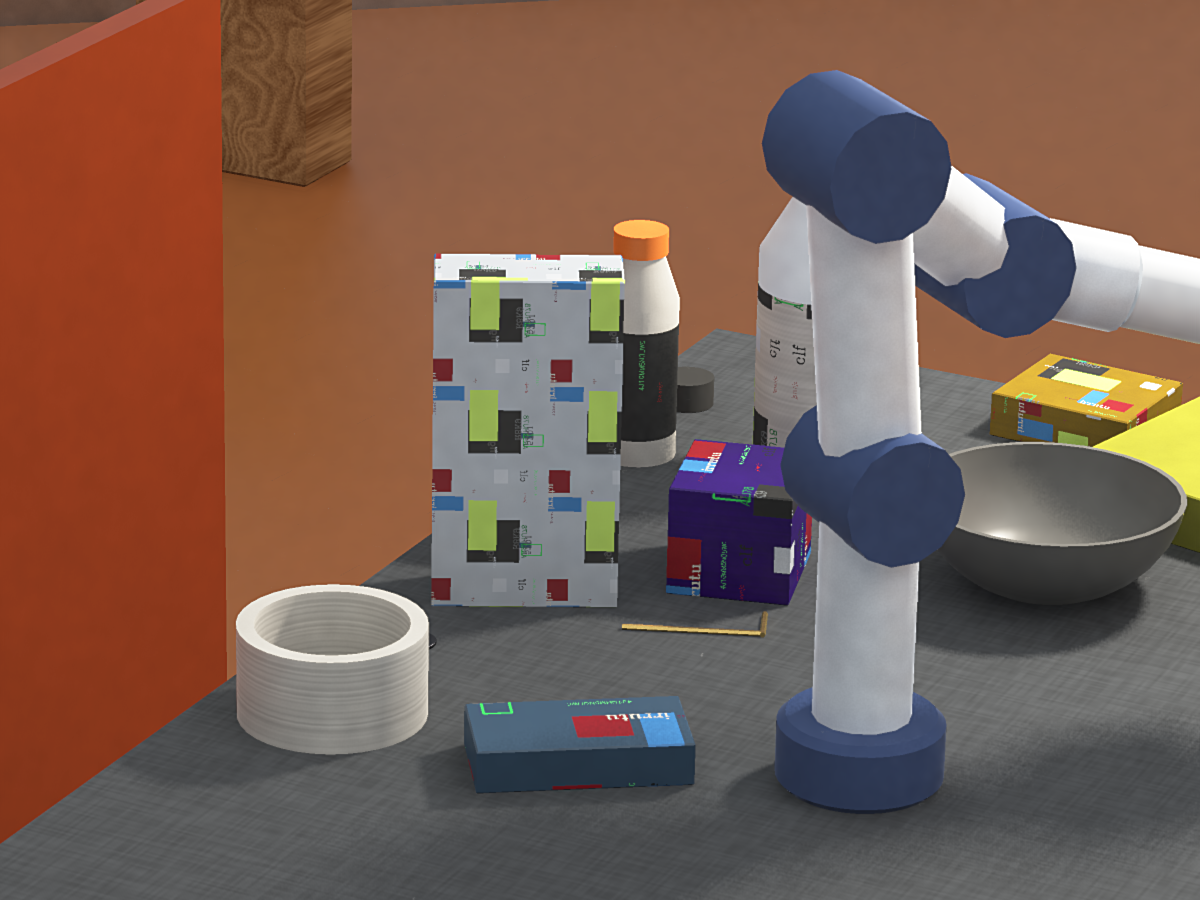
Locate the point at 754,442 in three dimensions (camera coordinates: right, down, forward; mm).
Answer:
(84, -4, 2622)

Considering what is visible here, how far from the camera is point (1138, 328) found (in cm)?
232.0

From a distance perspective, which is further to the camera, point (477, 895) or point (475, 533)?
point (475, 533)

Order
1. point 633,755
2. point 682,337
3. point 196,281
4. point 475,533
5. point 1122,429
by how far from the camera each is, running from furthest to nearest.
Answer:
point 682,337, point 196,281, point 1122,429, point 475,533, point 633,755

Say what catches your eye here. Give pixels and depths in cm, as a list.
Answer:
- cap [694,390]: 271.8 cm

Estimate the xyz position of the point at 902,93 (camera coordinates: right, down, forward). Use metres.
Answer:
(0.334, -0.394, 5.322)

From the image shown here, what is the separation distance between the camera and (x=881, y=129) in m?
2.123

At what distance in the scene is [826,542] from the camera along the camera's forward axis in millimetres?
2228

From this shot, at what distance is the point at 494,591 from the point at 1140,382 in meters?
0.449

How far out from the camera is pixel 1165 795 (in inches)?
89.64

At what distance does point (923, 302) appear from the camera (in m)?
4.699

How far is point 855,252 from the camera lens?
2.157 m

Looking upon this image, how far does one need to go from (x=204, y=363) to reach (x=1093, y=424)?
628mm

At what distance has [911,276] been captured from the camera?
217.9 cm

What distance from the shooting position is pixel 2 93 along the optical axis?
2.741 metres

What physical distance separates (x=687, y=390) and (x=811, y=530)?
21.0 centimetres

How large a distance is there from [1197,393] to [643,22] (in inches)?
49.66

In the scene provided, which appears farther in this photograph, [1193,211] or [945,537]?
[1193,211]
